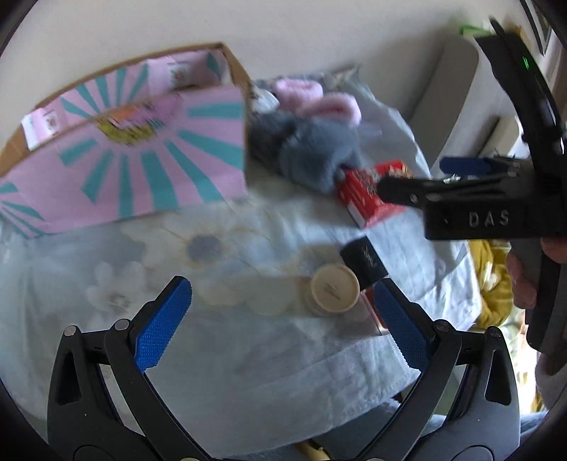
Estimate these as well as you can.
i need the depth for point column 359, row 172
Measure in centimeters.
20.3 centimeters
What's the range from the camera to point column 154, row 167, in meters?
0.146 meters
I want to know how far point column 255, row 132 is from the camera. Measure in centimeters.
21.5 centimeters
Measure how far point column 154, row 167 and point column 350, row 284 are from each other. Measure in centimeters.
18.0 centimeters
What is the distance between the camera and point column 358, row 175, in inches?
7.9 inches
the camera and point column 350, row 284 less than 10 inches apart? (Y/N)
Y
